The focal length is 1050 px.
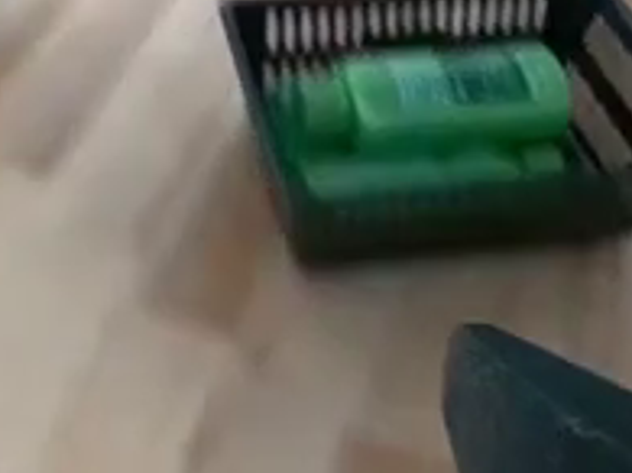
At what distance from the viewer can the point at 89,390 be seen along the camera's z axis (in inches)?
13.45

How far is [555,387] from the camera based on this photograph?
9.2 cm

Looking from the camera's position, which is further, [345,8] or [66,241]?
[345,8]

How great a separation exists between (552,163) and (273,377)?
0.443 feet

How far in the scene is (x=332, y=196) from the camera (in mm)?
353

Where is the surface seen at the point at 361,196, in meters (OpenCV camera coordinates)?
(0.013, -0.013, 0.354)

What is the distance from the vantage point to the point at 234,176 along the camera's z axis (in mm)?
418

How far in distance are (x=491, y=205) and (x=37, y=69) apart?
20.3 centimetres

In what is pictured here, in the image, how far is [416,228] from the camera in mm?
377

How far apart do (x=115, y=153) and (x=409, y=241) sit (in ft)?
0.40

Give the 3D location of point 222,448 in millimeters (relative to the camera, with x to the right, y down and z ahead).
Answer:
(-31, 67, 335)

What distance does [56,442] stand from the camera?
327 mm

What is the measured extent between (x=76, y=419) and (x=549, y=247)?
18.8cm

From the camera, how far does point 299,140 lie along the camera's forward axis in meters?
0.39

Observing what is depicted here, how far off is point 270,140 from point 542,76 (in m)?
0.11

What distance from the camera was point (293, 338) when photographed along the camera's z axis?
0.37m

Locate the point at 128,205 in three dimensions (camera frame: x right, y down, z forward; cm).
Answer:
(-7.3, -1.2, 40.0)

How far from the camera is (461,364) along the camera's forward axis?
10.8 centimetres

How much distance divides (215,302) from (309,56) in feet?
0.38
